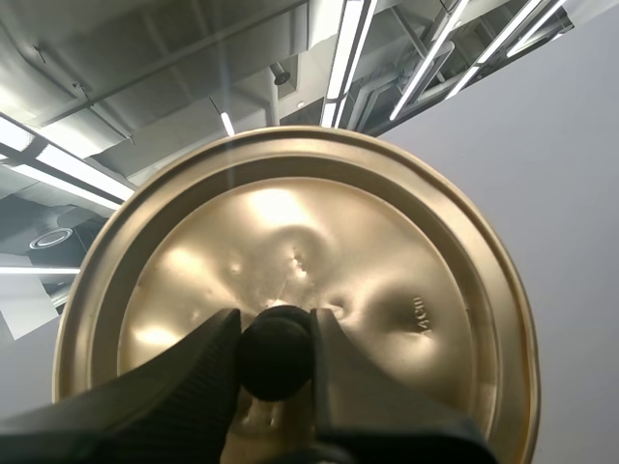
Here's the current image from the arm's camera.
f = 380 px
1. Would point (x=470, y=134) be farther from the viewpoint than point (x=162, y=77)?
[A] No
[B] Yes
[A]
2. Depth estimate for point (x=214, y=116), please.
[A] 5.82 metres
[B] 2.66 metres
[B]
3. Between point (x=214, y=116) and point (x=101, y=25), how far is it?
[A] 0.72 metres
[B] 1.07 metres
[B]
4. Would you say point (x=590, y=285) is behind point (x=449, y=140), depth-wise, from the camera's view?
[A] No
[B] Yes
[A]
5. From the camera's viewpoint, is point (x=101, y=25) closer in than point (x=219, y=30)?
[A] Yes
[B] No
[A]
6. dist point (x=590, y=285) to point (x=449, y=140)?
[A] 0.66 metres
[B] 0.32 metres
[B]
